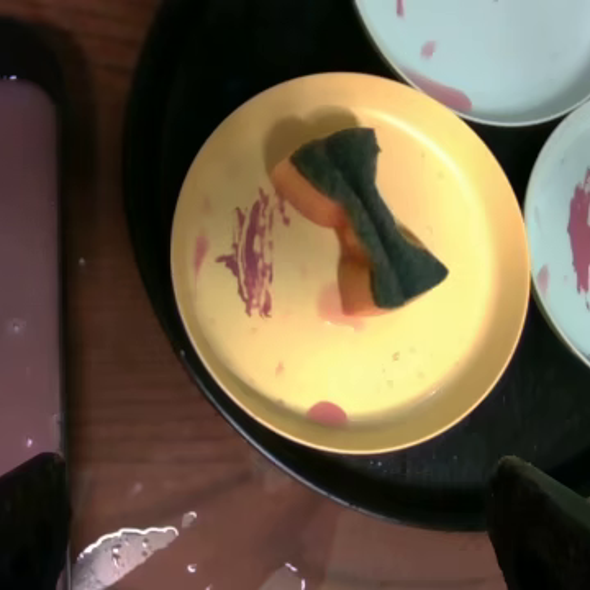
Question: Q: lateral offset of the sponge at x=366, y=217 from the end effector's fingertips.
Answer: 1.6 inches right

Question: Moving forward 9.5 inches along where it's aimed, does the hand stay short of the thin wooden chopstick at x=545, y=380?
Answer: not in this picture

